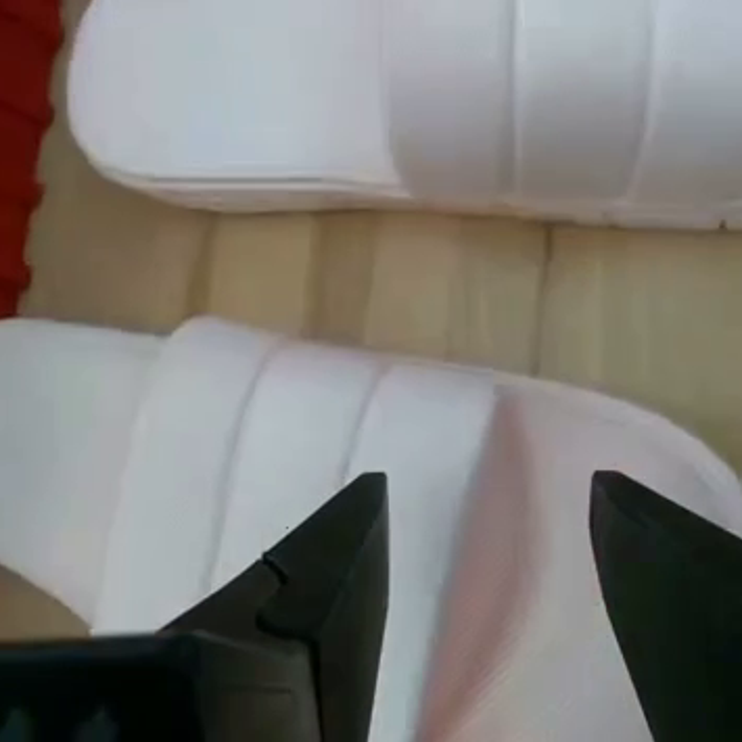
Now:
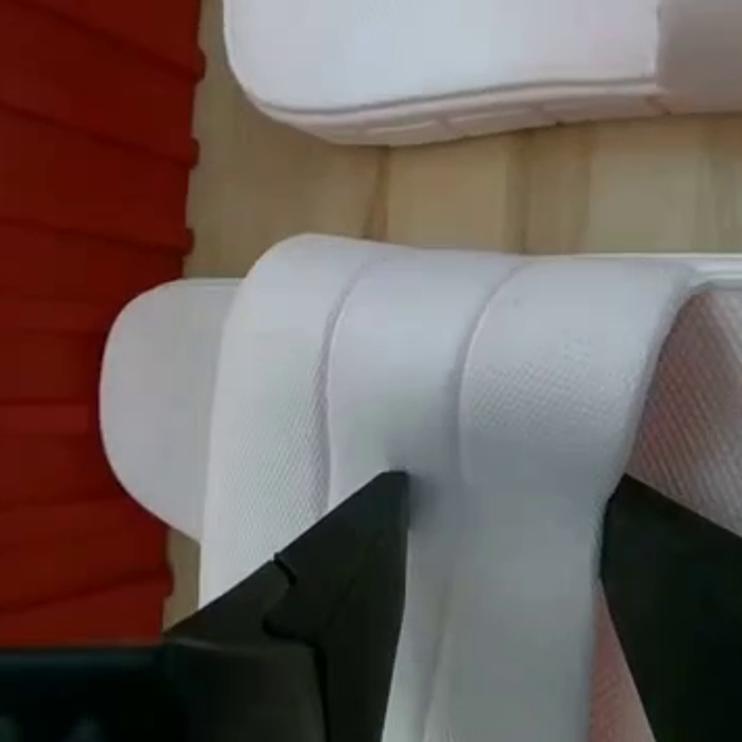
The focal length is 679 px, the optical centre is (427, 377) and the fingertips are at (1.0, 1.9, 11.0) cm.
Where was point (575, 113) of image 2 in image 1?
[360, 203]
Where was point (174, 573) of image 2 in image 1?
out of view
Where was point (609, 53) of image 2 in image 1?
[373, 164]
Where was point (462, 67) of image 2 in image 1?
[267, 159]
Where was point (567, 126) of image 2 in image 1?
[357, 211]
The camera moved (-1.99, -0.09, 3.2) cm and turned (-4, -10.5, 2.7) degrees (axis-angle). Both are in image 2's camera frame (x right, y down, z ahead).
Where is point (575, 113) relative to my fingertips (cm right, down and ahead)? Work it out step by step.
Match in image 1: (360, 203)
Lens distortion: small
Corrected for the turn = (360, 203) rotated by (4, 10.5, -2.7) degrees = (475, 152)
Shift in x = 475 - 575 = -100 px
Pixels from centre = 475 - 427 = 48 px
Depth = (focal length * move right - pixels from centre * move ahead) / shift = (679 * (-1.99) - 48 * 3.2) / (-100) = (-1351.21 - 153.6) / (-100) = -1504.81 / (-100) = 15.0 cm
Right of the camera = (x - centre x) * depth / focal length = (575 - 427) * 15.0 / 679 = 3.3 cm
Down from the camera = (y - centre y) * depth / focal length = (113 - 377) * 15.0 / 679 = -5.8 cm
From the fingertips = (right, down, depth) - fingertips = (3.3, -5.8, 15.0) - (1.0, 1.9, 11.0) = (2.3, -7.7, 4.0) cm
Between the fingers? no
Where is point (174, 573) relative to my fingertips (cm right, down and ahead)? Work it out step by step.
Match in image 1: out of view, so can't triangulate
Depth by eye ≈ 22.4 cm
Right of the camera = (x - centre x) * depth / focal length = (174 - 427) * 22.4 / 679 = -8.3 cm
Down from the camera = (y - centre y) * depth / focal length = (573 - 377) * 22.4 / 679 = 6.5 cm
From the fingertips = (right, down, depth) - fingertips = (-8.3, 6.5, 22.4) - (1.0, 1.9, 11.0) = (-9.3, 4.6, 11.4) cm
Between the fingers? no
